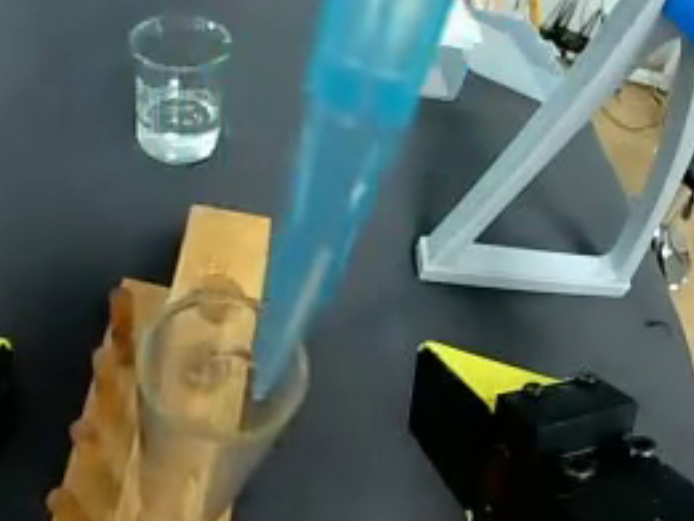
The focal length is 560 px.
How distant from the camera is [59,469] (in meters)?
0.228

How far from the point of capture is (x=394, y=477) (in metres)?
0.271

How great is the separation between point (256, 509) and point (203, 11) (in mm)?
450

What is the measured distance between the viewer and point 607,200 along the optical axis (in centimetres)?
44.8

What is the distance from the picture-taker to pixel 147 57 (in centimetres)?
31.8

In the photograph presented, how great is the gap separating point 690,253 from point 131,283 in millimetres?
1890

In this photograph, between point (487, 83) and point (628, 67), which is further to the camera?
point (487, 83)

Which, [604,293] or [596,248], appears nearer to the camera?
[604,293]

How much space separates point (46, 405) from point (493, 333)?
255mm

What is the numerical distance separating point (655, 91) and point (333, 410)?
2711mm

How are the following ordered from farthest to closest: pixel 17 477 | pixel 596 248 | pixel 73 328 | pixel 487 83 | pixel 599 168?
pixel 487 83, pixel 599 168, pixel 596 248, pixel 73 328, pixel 17 477

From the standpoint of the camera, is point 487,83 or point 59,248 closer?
point 59,248

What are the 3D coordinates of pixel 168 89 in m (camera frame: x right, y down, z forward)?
(-0.105, -0.102, 0.311)

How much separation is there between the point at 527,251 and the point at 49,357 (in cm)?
29.9

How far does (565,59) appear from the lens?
225.7cm

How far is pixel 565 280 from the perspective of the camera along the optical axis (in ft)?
1.195

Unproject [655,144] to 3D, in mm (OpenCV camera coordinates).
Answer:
(1303, -397, 2047)

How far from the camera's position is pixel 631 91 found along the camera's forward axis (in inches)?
90.19

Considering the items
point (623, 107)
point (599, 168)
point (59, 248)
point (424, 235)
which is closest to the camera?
point (59, 248)

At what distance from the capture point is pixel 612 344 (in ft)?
1.161

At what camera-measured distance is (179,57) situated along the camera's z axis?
1.097ft

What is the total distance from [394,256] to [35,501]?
0.250 meters

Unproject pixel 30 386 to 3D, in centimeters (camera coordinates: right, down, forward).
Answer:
(-15.4, 7.1, 24.8)
